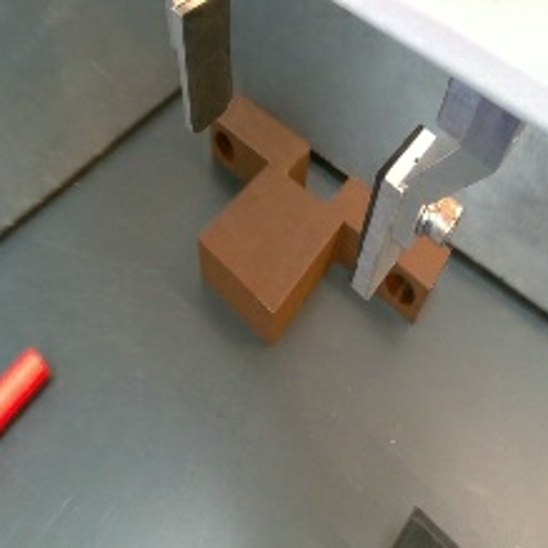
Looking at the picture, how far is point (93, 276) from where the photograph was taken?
0.828 feet

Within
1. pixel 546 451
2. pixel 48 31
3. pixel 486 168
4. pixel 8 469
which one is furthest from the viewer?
pixel 48 31

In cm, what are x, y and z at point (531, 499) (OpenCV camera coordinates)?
(13.2, 8.7, 20.9)

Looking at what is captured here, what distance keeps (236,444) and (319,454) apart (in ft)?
0.14

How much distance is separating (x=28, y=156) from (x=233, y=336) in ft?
0.58

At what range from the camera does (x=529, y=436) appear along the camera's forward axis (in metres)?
0.22

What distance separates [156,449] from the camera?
206 millimetres

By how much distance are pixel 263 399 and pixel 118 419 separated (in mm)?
80

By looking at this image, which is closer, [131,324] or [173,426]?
[173,426]

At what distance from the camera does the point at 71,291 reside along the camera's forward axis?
246 millimetres

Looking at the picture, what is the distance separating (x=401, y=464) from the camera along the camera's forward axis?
0.695 feet

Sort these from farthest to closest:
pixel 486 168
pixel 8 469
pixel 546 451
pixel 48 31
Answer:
pixel 48 31 > pixel 546 451 > pixel 8 469 > pixel 486 168

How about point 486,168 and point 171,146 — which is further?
point 171,146

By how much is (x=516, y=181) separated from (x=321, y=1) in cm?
17.4

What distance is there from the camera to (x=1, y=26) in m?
0.25

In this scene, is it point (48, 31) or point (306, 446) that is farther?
point (48, 31)

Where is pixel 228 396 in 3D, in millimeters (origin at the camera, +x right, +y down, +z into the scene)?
(-26, 52, 222)

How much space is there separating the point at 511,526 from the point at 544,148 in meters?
0.17

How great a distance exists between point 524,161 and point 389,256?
0.18 m

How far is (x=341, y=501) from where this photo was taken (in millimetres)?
201

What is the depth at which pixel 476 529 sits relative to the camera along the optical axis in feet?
0.66

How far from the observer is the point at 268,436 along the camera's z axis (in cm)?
21.3

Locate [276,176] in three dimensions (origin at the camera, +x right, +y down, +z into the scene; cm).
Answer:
(0.2, -4.9, 26.3)
